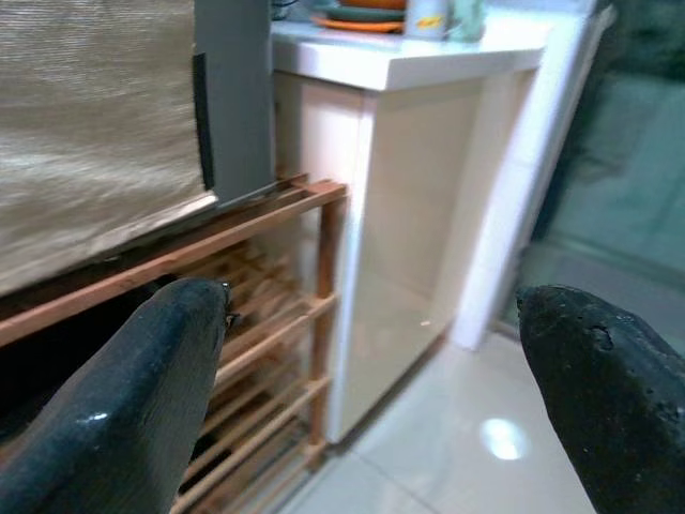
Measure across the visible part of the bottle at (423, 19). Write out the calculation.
Physical size ≈ 8.0 cm
Edge pixels: (406, 19), (447, 19)
Apparent size = 447 - 406 = 41 px
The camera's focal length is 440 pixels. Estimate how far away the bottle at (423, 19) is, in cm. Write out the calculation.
Distance = focal length * physical size / apparent size = 440 * 8.0 / 41 = 85.9 cm
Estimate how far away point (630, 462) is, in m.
0.07
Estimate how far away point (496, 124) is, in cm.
85.1
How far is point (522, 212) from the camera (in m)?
1.02
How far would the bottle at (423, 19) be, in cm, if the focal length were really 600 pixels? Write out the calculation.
Distance = focal length * physical size / apparent size = 600 * 8.0 / 41 = 117.1 cm
